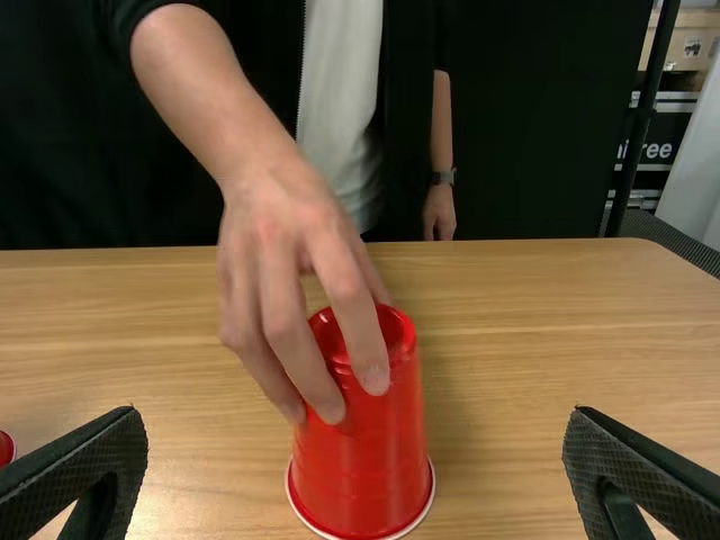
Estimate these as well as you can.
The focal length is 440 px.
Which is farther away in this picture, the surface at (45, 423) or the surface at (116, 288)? The surface at (116, 288) sits farther back.
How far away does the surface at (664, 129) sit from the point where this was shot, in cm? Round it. That's 206 centimeters.
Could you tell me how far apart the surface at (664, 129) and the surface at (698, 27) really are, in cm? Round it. Around 47 centimeters, point to point.
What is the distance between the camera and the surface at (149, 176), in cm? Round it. 62 centimeters from the camera.
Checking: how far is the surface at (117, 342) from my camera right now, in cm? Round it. I'd estimate 42 centimeters.
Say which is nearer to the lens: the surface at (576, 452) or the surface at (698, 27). Looks like the surface at (576, 452).
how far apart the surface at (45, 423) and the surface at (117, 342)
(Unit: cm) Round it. Roughly 11 centimeters.
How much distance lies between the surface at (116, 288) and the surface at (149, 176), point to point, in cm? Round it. Roughly 18 centimeters.
